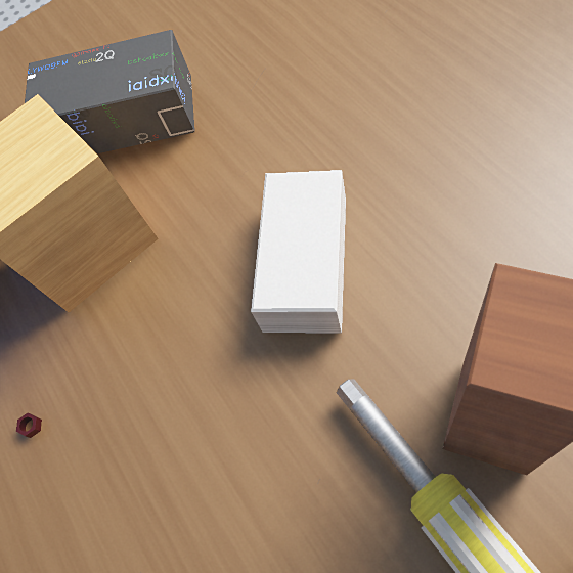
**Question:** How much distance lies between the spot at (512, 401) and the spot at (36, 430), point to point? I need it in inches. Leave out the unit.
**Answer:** 8.5

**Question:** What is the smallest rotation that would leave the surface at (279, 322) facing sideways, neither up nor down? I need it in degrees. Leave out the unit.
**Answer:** 0

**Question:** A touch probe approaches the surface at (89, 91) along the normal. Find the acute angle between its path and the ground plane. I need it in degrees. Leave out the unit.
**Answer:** 90

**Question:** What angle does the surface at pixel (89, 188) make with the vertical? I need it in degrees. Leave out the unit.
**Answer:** 0

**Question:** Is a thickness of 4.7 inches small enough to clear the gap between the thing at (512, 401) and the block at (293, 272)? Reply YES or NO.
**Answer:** NO

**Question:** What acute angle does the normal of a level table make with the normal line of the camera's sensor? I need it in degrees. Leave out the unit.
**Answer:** 28

